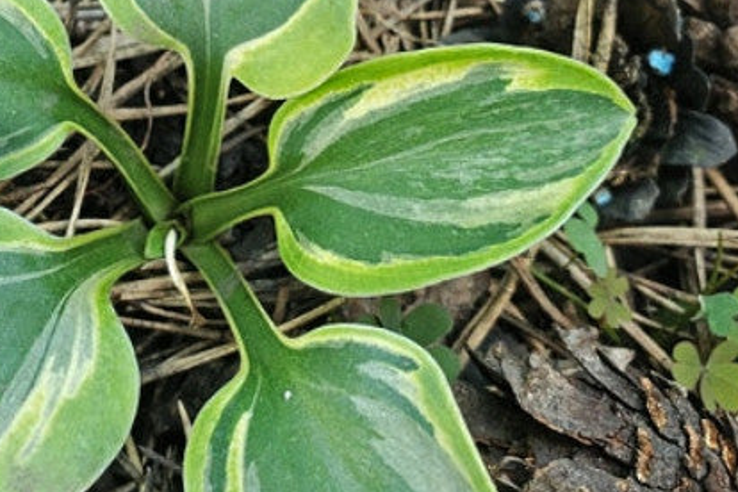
**How far does the cupped leaf at (428, 166) extend at its longest in m? A rough figure will do. Format: JSON**
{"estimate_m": 0.07}

**What's the depth to the green stem at (202, 129) in m? A rough figure will do. Format: JSON**
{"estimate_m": 0.29}

**Can I get the width of the cupped leaf at (428, 166) in m? A rough figure will do. Format: JSON**
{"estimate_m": 0.03}

